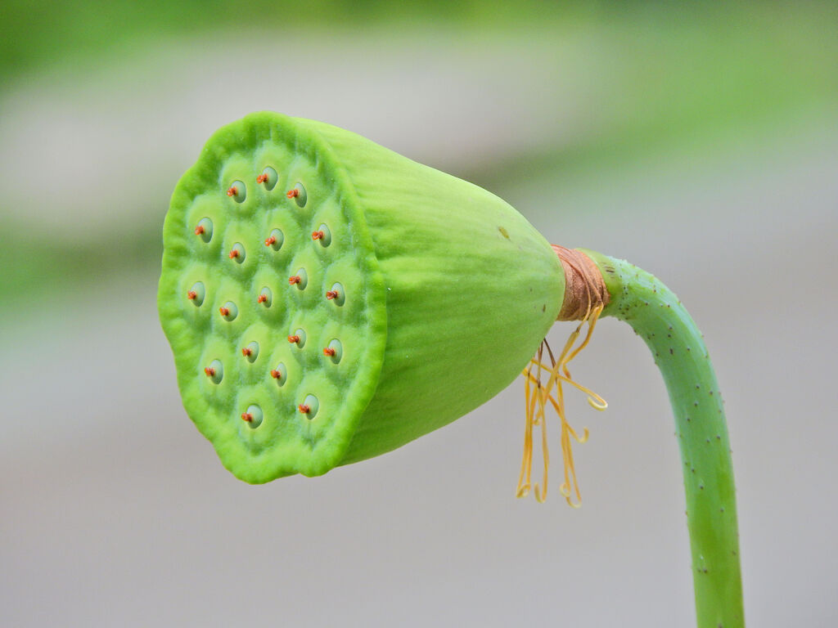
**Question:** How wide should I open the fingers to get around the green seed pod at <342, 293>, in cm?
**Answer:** 8.0

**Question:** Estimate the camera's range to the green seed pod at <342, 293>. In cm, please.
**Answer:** 26.7

